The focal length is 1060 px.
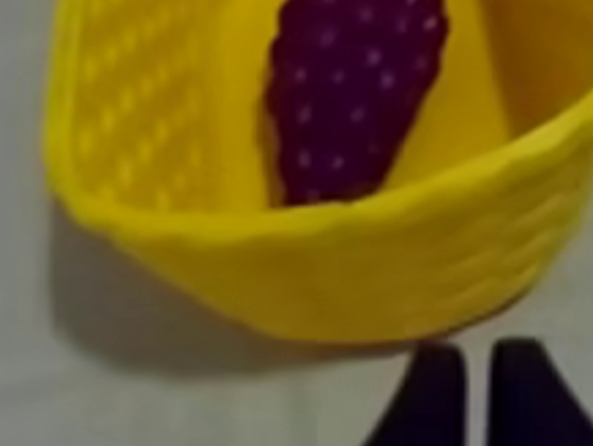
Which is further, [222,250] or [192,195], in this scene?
[192,195]

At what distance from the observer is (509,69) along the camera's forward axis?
427 millimetres

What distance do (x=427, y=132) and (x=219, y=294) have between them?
0.132 metres

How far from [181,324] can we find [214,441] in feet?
0.169

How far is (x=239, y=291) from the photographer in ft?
1.084

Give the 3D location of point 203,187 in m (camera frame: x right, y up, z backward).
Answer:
(-0.037, 0.014, -0.427)

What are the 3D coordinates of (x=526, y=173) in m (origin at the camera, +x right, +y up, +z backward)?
(0.063, 0.013, -0.284)

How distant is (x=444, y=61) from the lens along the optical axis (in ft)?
1.443

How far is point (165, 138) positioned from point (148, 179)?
28mm

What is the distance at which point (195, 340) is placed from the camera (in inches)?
16.14

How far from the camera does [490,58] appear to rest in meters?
0.434

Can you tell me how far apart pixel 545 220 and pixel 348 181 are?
94 mm

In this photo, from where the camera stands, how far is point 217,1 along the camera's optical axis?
477 mm

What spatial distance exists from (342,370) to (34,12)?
26.5cm

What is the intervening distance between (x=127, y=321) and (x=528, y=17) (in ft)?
0.671

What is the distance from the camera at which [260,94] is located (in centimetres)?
45.6

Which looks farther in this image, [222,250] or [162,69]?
[162,69]

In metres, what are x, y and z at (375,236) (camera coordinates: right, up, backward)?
(0.022, -0.004, -0.290)

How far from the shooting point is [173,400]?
39.9 cm

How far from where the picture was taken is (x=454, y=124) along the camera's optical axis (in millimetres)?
423
